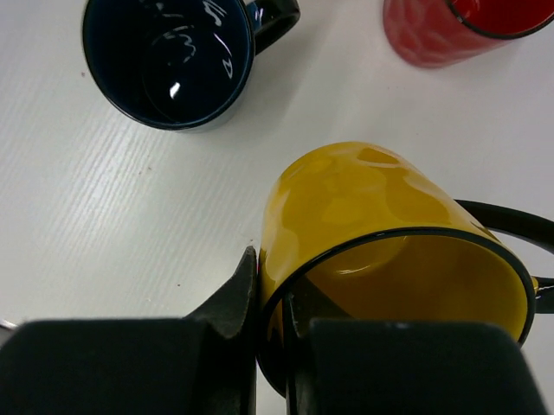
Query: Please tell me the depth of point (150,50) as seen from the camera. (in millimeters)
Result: 230mm
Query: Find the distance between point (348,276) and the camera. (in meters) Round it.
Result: 0.17m
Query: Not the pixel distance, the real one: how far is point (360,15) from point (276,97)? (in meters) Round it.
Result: 0.09m
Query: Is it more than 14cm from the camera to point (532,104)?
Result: yes
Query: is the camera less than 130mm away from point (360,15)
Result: no
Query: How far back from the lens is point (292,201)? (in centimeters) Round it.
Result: 13cm
